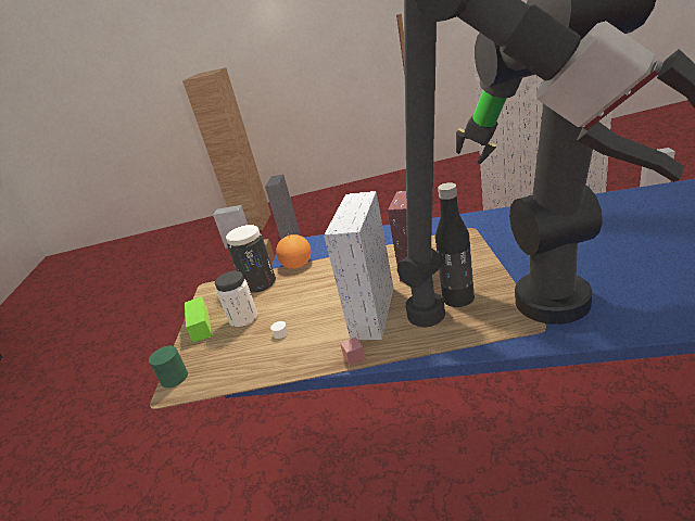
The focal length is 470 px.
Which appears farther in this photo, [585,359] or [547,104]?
[585,359]

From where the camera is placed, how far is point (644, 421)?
5.321ft

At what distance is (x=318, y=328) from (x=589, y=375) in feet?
4.656

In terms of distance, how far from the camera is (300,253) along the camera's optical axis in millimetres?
1088

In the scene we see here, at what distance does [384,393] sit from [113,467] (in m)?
1.162

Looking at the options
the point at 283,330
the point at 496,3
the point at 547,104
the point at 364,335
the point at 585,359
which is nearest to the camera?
the point at 496,3

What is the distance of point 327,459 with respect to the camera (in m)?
1.747

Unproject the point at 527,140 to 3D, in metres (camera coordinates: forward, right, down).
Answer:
(2.345, 0.904, -0.604)

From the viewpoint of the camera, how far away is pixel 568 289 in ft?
2.540

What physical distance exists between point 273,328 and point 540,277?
0.492 m

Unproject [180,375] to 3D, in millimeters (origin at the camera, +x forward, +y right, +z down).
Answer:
(840, -300, 206)

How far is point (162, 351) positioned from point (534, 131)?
210.7 centimetres

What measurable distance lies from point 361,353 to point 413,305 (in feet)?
0.442

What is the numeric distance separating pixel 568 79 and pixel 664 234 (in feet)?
2.201

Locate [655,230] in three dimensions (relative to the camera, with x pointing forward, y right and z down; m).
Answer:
(0.967, 0.639, -0.062)

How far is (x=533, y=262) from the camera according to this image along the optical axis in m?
0.777

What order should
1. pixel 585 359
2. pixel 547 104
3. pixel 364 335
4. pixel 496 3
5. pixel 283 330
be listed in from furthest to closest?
pixel 283 330 > pixel 364 335 > pixel 585 359 > pixel 547 104 > pixel 496 3

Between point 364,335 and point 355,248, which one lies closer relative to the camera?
point 355,248

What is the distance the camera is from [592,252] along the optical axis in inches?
37.19

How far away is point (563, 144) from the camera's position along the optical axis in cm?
62.8

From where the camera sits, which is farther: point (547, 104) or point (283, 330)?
point (283, 330)

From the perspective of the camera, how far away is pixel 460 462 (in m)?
1.626

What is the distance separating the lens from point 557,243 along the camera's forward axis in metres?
0.718
